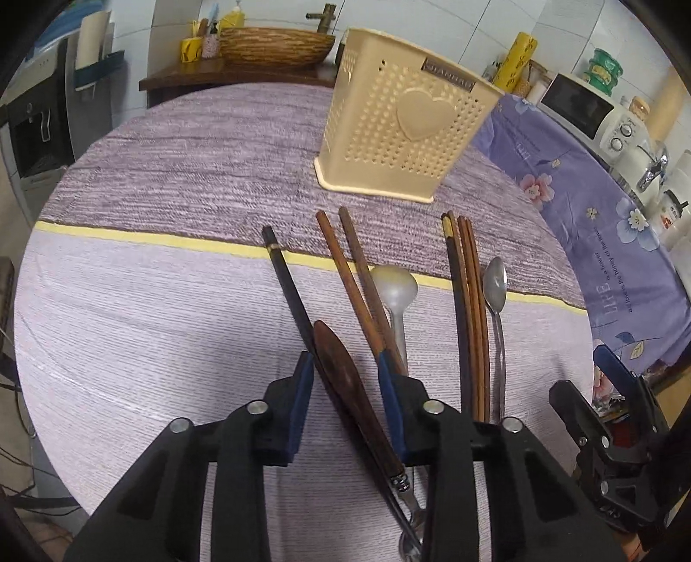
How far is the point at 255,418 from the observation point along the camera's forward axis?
0.071m

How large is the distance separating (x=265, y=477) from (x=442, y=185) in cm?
35.4

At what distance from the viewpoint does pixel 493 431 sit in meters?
0.068

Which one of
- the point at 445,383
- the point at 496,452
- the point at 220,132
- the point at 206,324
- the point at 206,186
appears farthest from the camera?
the point at 220,132

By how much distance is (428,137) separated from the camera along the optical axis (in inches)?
8.01

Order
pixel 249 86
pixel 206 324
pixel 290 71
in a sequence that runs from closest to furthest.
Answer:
1. pixel 206 324
2. pixel 249 86
3. pixel 290 71

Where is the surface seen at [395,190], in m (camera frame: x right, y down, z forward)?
(0.051, -0.102, 0.257)

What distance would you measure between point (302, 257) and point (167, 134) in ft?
0.869

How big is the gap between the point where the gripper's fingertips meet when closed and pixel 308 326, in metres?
0.034

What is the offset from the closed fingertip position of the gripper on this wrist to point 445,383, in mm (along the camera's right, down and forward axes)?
(66, 27, 29)

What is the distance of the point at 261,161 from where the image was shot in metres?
0.239

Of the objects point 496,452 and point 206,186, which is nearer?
point 496,452

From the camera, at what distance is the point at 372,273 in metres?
0.192

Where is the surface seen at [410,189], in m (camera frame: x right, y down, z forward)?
(0.067, -0.105, 0.259)

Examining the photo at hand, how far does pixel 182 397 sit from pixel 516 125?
3.784 ft

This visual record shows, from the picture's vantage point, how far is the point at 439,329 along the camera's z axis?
18.3 cm

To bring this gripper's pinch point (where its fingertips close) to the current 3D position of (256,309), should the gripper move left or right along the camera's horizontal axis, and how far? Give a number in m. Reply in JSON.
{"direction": "left", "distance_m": 0.053}

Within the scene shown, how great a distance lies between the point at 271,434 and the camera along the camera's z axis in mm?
69

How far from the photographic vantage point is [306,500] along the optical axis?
0.329ft

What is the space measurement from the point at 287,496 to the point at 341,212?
0.677 ft

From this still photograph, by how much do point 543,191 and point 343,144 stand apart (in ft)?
2.447

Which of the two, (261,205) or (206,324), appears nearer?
(206,324)

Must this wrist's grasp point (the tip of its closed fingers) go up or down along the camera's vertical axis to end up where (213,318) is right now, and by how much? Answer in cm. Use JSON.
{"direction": "up", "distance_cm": 1.8}

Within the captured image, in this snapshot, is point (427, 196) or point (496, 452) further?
point (427, 196)

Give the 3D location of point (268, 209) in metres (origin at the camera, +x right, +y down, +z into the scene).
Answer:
(-0.063, -0.065, 0.202)

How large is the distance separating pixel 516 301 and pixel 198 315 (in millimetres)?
274

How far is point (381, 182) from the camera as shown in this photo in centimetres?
24.4
